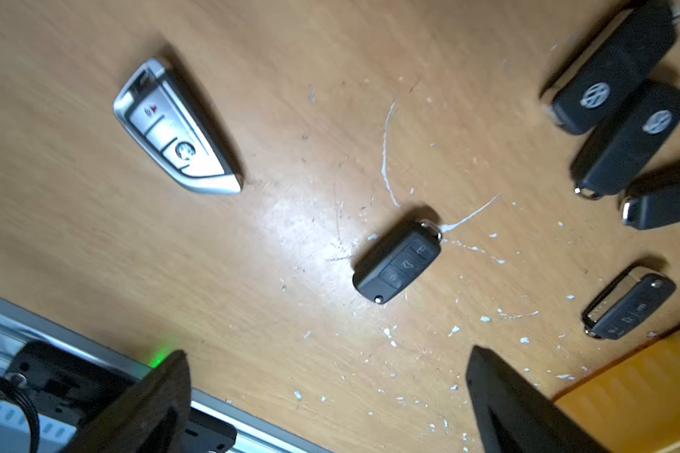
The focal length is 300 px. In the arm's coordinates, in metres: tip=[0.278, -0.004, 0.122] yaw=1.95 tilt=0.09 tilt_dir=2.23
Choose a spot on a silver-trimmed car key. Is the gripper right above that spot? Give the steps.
Silver-trimmed car key: at (158, 111)
Where the gripper would land: (310, 199)
Gap right in the picture ≈ -0.082 m
Gap up in the picture ≈ 0.057 m
Picture right, in the arm's axes = (cos(yaw), sin(yaw)) = (cos(1.95), sin(1.95)) = (-0.370, 0.929)
Picture up, in the arm's axes = (-sin(yaw), cos(yaw)) = (-0.929, -0.370)
Move = gap right · picture right + gap up · picture up = -0.082 · (-0.370, 0.929) + 0.057 · (-0.929, -0.370) = (-0.023, -0.097) m
Goal = tip + move = (0.278, -0.004) + (-0.023, -0.097) = (0.255, -0.101) m
Distance to move = √((-0.023)² + (-0.097)²) = 0.100 m
Lined up (within 0.02 m)? 0.100 ≥ 0.02, so no
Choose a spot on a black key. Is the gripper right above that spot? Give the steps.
Black key: at (627, 139)
Where the gripper would land: (310, 199)
Gap right in the picture ≈ 0.183 m
Gap up in the picture ≈ 0.040 m
Picture right, in the arm's axes = (cos(yaw), sin(yaw)) = (cos(1.95), sin(1.95)) = (-0.370, 0.929)
Picture up, in the arm's axes = (-sin(yaw), cos(yaw)) = (-0.929, -0.370)
Move = gap right · picture right + gap up · picture up = 0.183 · (-0.370, 0.929) + 0.040 · (-0.929, -0.370) = (-0.105, 0.155) m
Goal = tip + move = (0.278, -0.004) + (-0.105, 0.155) = (0.173, 0.151) m
Distance to move = √((-0.105)² + 0.155²) = 0.187 m
Lined up (within 0.02 m)? 0.187 ≥ 0.02, so no
